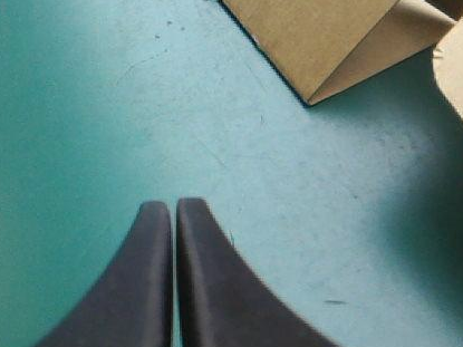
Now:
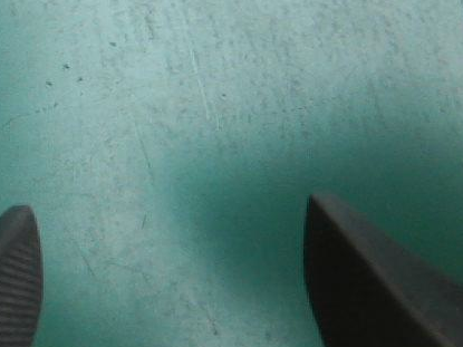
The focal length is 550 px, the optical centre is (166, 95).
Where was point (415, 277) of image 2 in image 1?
on the gripper
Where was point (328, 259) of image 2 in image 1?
on the gripper
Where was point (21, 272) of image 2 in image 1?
on the gripper
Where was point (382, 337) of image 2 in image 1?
on the gripper
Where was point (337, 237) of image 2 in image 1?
on the gripper
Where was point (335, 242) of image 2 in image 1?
on the gripper
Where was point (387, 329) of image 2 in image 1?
on the gripper
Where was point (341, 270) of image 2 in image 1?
on the gripper
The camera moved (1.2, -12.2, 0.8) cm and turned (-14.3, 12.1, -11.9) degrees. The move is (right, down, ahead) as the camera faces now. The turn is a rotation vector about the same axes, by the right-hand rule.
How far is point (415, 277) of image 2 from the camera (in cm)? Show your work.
Same point in image 1: it moves with the camera, so can't triangulate
Depth ≈ 8.4 cm
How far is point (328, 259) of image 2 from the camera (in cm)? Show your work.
Same point in image 1: it moves with the camera, so can't triangulate
Depth ≈ 10.4 cm
